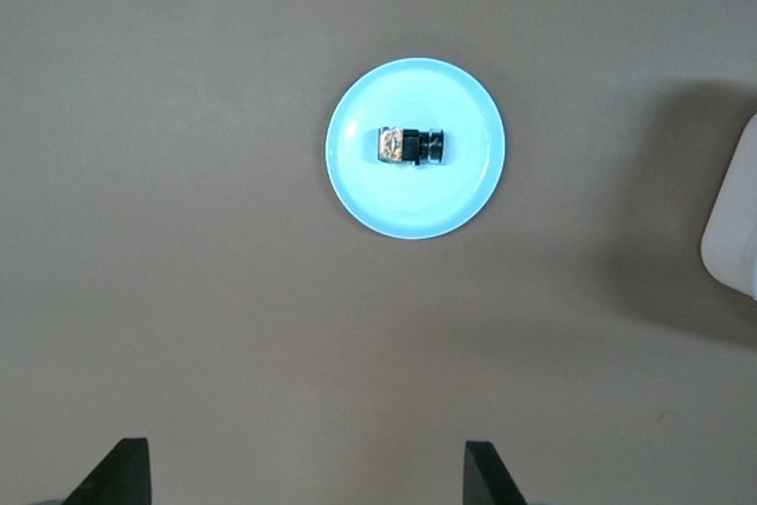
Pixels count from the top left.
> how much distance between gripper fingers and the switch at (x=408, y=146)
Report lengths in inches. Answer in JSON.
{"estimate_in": 16.9}
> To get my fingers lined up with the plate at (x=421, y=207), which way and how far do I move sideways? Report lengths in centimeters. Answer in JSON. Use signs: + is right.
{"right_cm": 9.6}
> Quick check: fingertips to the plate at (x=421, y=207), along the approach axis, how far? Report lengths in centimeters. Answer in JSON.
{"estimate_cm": 42.3}
